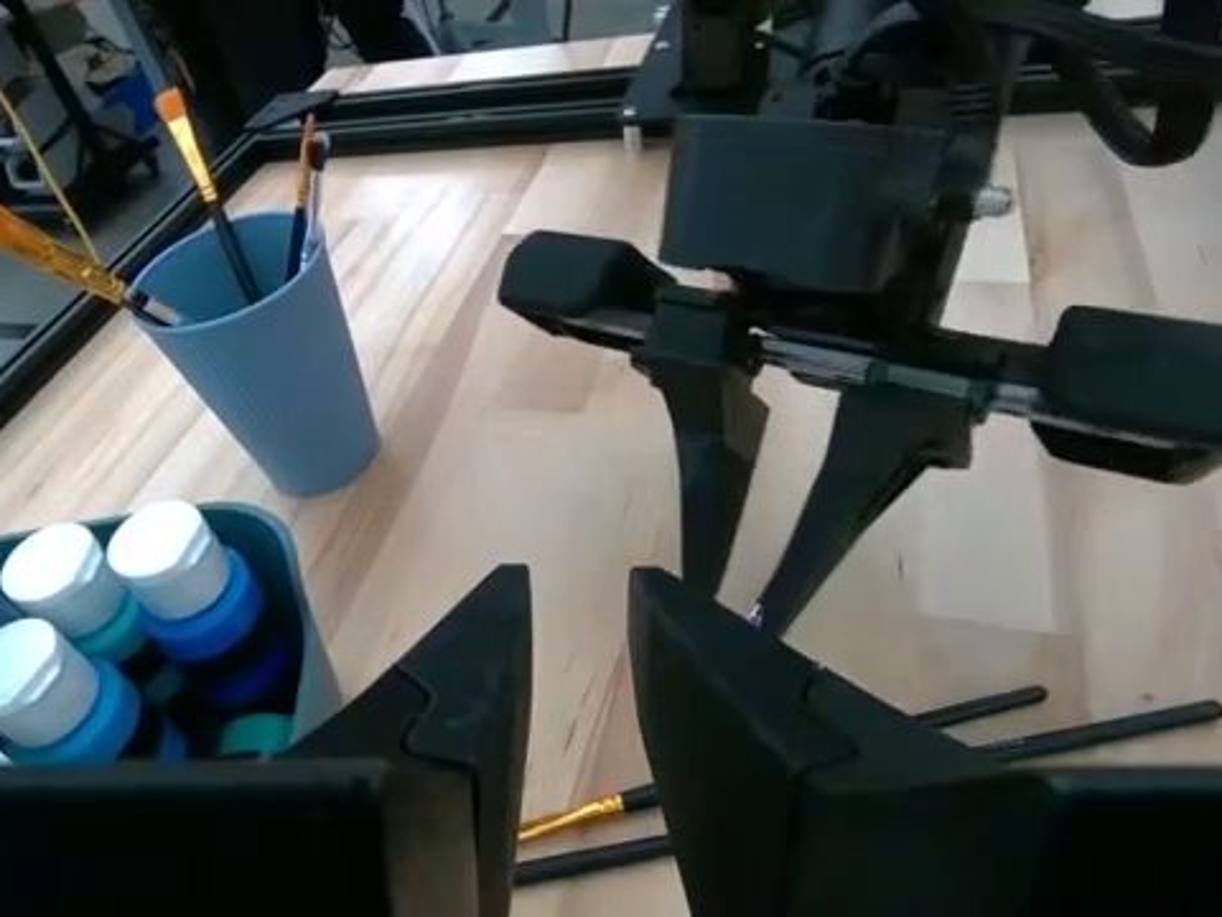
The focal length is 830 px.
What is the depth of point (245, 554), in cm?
25.9
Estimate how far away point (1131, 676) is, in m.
0.24
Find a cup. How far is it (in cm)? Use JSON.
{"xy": [260, 355], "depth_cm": 31.3}
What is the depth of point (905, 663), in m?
0.26
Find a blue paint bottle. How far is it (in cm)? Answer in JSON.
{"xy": [227, 638], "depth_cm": 23.6}
